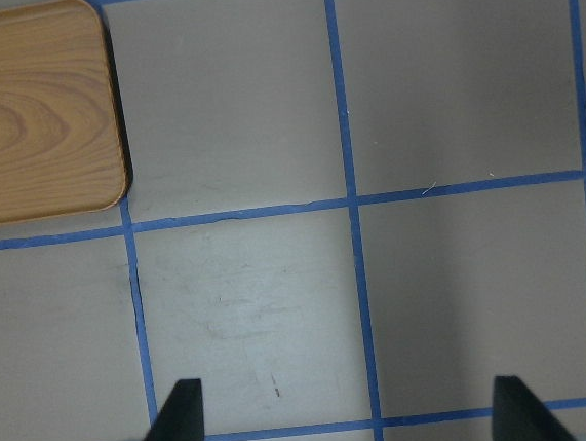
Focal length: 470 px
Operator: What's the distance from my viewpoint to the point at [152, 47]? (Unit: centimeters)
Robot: It's about 49.9cm away.
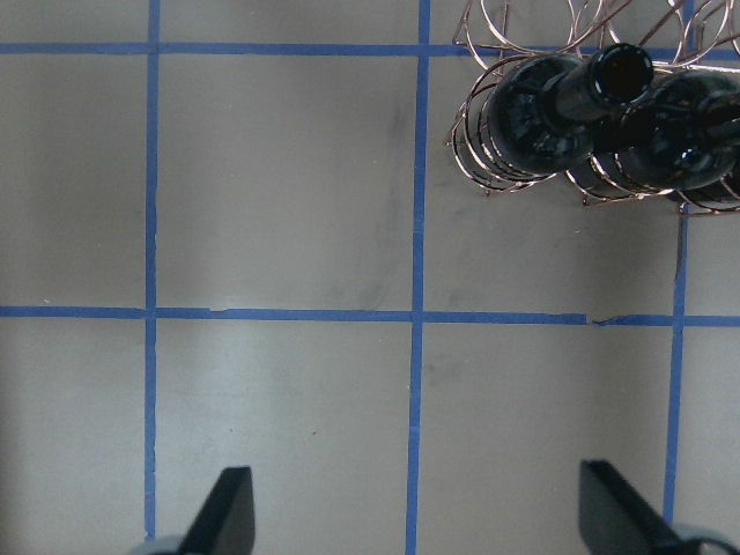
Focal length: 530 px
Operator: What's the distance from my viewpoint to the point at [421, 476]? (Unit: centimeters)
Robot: It's about 49.5cm away.
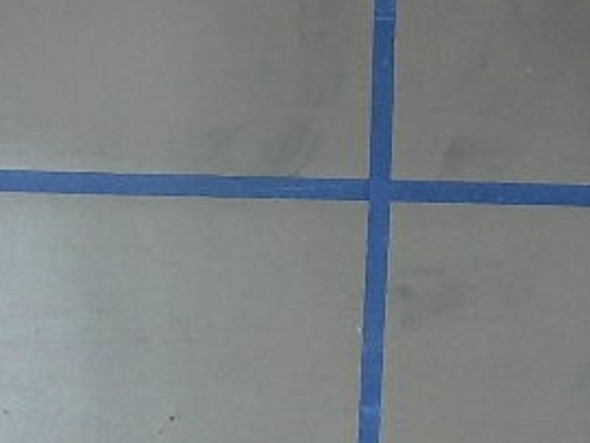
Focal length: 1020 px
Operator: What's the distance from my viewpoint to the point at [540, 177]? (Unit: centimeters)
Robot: It's about 46.1cm away.
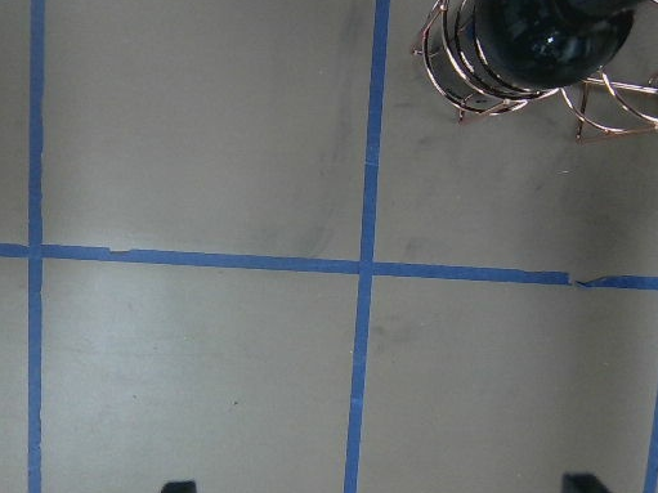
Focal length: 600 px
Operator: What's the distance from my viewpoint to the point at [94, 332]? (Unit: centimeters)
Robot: It's about 44.7cm away.
